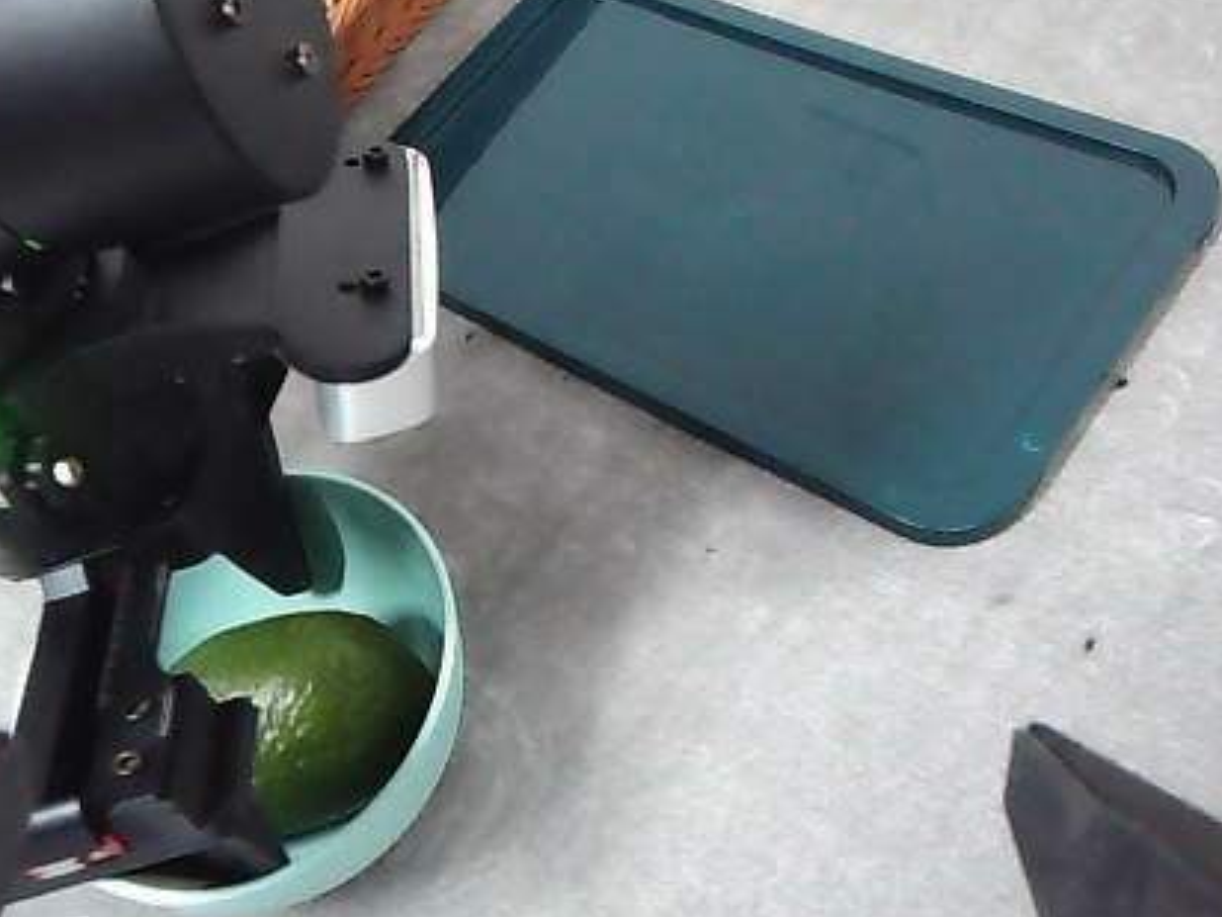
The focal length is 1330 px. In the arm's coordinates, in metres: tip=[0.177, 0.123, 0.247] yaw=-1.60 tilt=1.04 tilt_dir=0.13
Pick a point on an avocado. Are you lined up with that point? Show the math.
Avocado: at (318, 704)
Spot straight below the gripper: below the image
Error right in the image ≈ -0.095 m
Error up in the image ≈ 0.096 m
Image right, in the arm's axes = (cos(yaw), sin(yaw)) = (cos(-1.60), sin(-1.60)) = (-0.029, -1.000)
Image up, in the arm's axes = (-sin(yaw), cos(yaw)) = (1.000, -0.029)
Move = error right × image right + error up × image up = -0.095 × (-0.029, -1.000) + 0.096 × (1.000, -0.029) = (0.099, 0.092) m
New position = tip + move = (0.177, 0.123) + (0.099, 0.092) = (0.276, 0.215) m
Distance to move = √(0.099² + 0.092²) = 0.135 m
Lined up (within 0.02 m)? 0.135 ≥ 0.02, so no
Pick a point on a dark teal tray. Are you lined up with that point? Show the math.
Dark teal tray: at (823, 247)
Spot straight below the gripper: below the image
Error right in the image ≈ 0.045 m
Error up in the image ≈ 0.268 m
Image right, in the arm's axes = (cos(yaw), sin(yaw)) = (cos(-1.60), sin(-1.60)) = (-0.029, -1.000)
Image up, in the arm's axes = (-sin(yaw), cos(yaw)) = (1.000, -0.029)
Move = error right × image right + error up × image up = 0.045 × (-0.029, -1.000) + 0.268 × (1.000, -0.029) = (0.267, -0.053) m
New position = tip + move = (0.177, 0.123) + (0.267, -0.053) = (0.444, 0.070) m
Distance to move = √(0.267² + (-0.053)²) = 0.272 m
Lined up (within 0.02 m)? 0.272 ≥ 0.02, so no
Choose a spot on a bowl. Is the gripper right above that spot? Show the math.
Bowl: at (437, 630)
Spot straight below the gripper: below the image
Error right in the image ≈ -0.074 m
Error up in the image ≈ 0.129 m
Image right, in the arm's axes = (cos(yaw), sin(yaw)) = (cos(-1.60), sin(-1.60)) = (-0.029, -1.000)
Image up, in the arm's axes = (-sin(yaw), cos(yaw)) = (1.000, -0.029)
Move = error right × image right + error up × image up = -0.074 × (-0.029, -1.000) + 0.129 × (1.000, -0.029) = (0.131, 0.070) m
New position = tip + move = (0.177, 0.123) + (0.131, 0.070) = (0.308, 0.193) m
Distance to move = √(0.131² + 0.070²) = 0.149 m
Lined up (within 0.02 m)? 0.149 ≥ 0.02, so no
